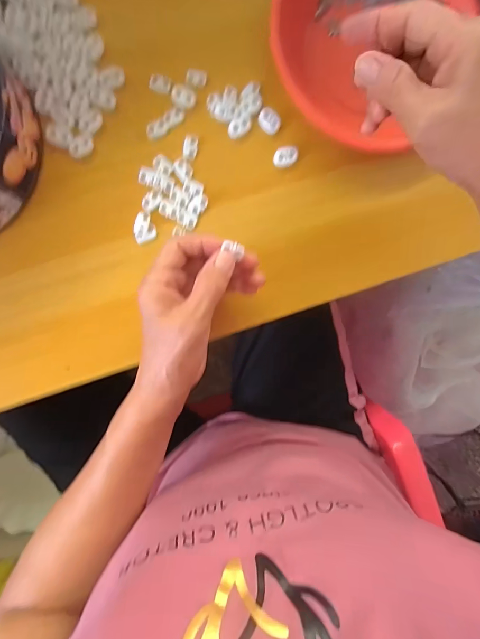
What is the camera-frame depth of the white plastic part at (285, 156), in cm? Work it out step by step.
Opposite edges: (272, 157), (298, 157)
Physical size across the line of sight ≈ 2.4 cm
Size in the image = 298 - 272 = 26 px
Focal length ≈ 340 px
Depth = focal length · physical size / size in the image = 340 · 2.4 / 26 = 31.4 cm
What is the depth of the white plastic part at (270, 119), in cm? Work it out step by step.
Opposite edges: (269, 107), (269, 135)
Physical size across the line of sight ≈ 2.6 cm
Size in the image = 135 - 107 = 28 px
Depth = focal length · physical size / size in the image = 340 · 2.6 / 28 = 31.6 cm
